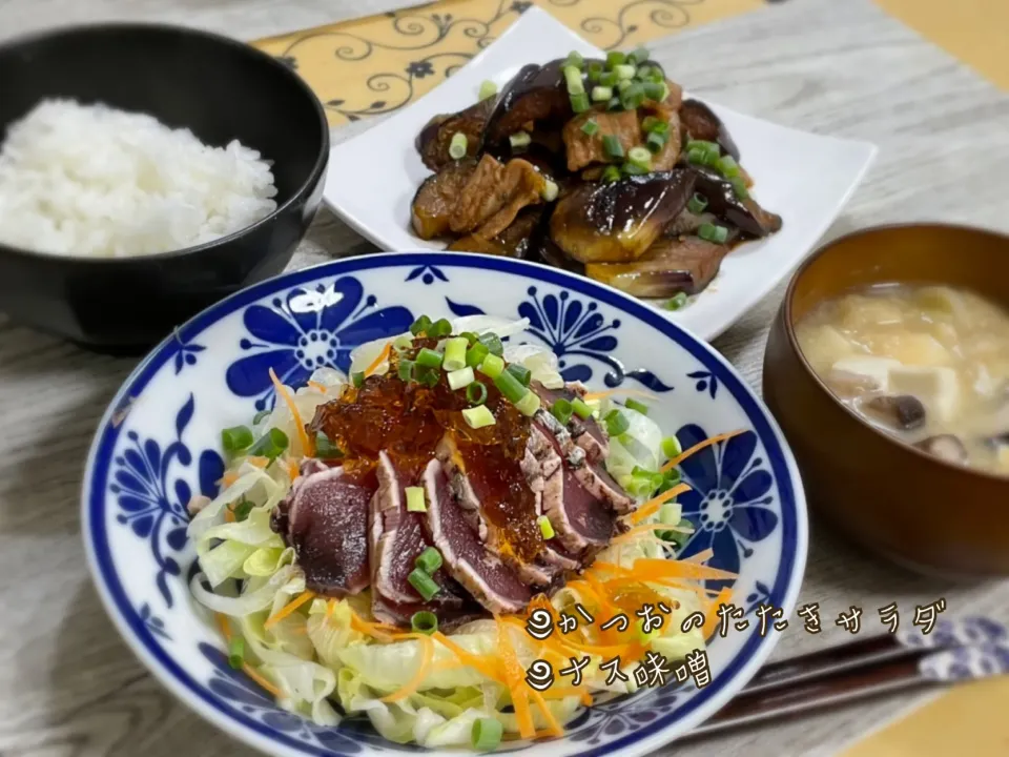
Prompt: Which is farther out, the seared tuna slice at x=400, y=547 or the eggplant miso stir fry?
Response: The eggplant miso stir fry

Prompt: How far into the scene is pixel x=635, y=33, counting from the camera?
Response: About 0.716m

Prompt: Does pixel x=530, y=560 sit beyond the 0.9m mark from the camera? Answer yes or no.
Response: No

